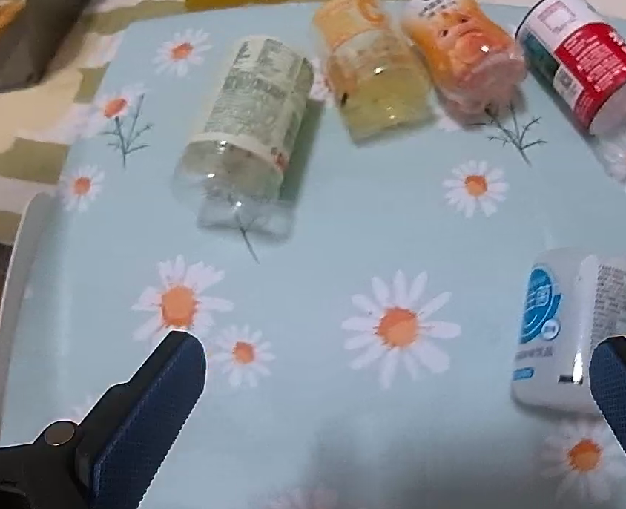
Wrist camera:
1. Which of the two, the surface at (431,218) or the surface at (51,168), is further from the camera?
surface at (51,168)
2. is the surface at (416,89) more distant from the lens than the surface at (315,94)
Answer yes or no.
no
3. Does the surface at (192,507) appear closer to the camera than the surface at (132,269) in this picture? Answer yes or no.
yes
4. I'd like the distance from the camera to the counter located at (329,213). In cm, please. Leave out the unit.
27.9
